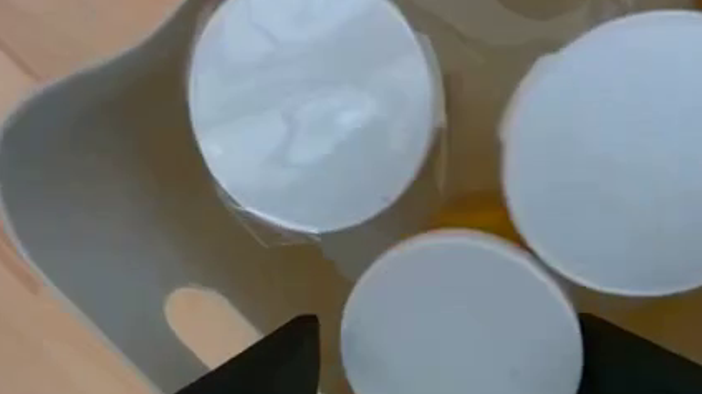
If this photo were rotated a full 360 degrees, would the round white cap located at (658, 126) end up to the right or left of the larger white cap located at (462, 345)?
right
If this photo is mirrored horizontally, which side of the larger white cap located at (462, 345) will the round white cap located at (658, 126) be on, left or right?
left
